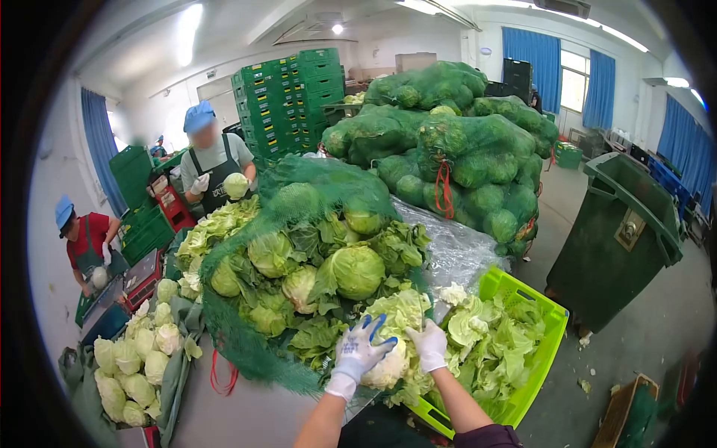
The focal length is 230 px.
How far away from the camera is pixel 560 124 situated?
155.76 inches

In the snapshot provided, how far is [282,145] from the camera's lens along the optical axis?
2.79 metres

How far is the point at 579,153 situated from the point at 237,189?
4.87 metres

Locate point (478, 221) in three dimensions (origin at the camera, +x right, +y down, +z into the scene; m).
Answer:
(0.426, -0.061, 0.915)

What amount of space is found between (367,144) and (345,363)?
3.443 feet

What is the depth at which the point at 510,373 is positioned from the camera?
51.9cm

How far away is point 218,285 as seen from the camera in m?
0.49

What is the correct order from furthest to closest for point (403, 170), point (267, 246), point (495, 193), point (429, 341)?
point (403, 170) → point (495, 193) → point (267, 246) → point (429, 341)

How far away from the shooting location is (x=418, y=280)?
658 mm

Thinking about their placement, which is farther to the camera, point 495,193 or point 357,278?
point 495,193

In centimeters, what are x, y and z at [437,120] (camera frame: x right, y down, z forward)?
(20.8, -41.2, 72.9)

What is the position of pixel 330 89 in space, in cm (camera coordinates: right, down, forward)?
(-62.2, -185.5, 244.2)

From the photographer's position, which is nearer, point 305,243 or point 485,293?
point 305,243

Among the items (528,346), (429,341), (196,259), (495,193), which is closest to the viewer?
(429,341)

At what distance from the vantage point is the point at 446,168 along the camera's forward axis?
81.7 cm

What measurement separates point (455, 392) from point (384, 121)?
1.10 m

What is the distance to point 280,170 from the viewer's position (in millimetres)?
1278

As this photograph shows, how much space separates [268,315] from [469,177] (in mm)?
823

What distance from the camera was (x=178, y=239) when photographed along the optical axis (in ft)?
3.02

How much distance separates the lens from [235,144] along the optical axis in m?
1.12

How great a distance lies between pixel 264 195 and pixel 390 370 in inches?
40.38

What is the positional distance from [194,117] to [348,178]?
38.74 inches
